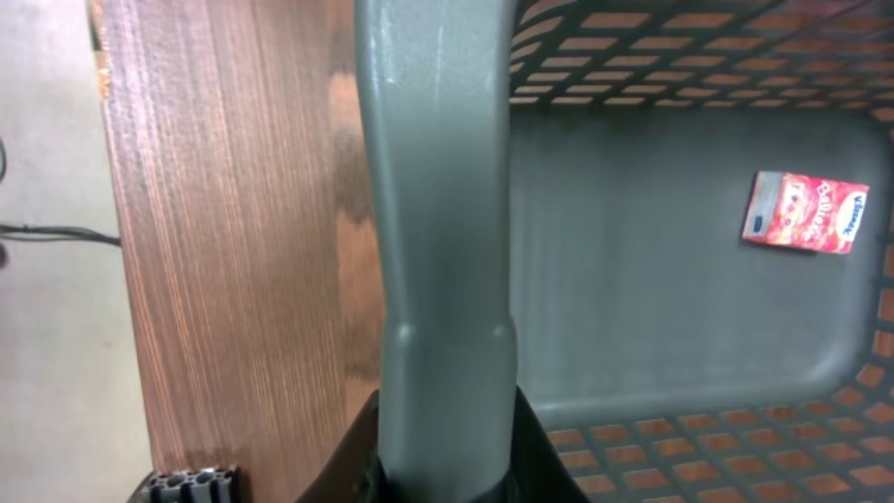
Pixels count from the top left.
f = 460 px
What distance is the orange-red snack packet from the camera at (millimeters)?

336 mm

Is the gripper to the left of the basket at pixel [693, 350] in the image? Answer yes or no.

Yes

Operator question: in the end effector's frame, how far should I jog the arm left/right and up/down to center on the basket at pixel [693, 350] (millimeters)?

192 mm to the right, then 151 mm down

